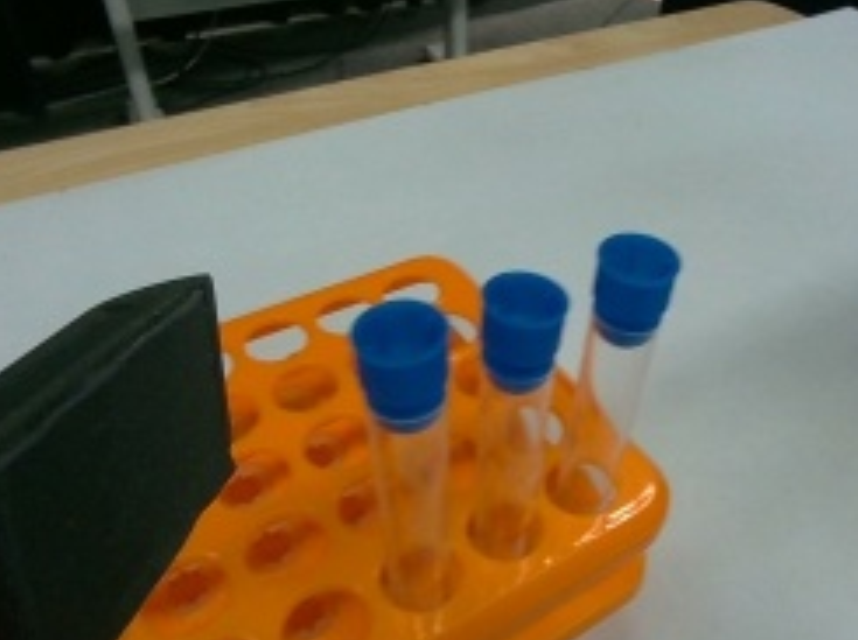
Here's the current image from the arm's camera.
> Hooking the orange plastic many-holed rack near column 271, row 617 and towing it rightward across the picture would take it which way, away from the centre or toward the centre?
toward the centre
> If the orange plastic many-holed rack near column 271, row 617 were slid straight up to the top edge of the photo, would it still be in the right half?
no
